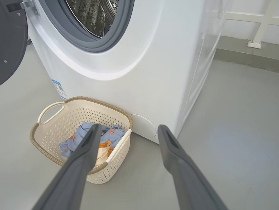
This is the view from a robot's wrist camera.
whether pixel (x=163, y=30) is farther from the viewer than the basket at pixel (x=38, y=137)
no
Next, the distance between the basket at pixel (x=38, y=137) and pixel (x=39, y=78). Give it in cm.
about 62.4 cm
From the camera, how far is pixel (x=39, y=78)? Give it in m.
about 0.854 m
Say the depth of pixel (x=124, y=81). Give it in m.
about 0.373 m
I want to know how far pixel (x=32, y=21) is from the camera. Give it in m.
about 0.414 m
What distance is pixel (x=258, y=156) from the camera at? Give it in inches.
about 18.4 in
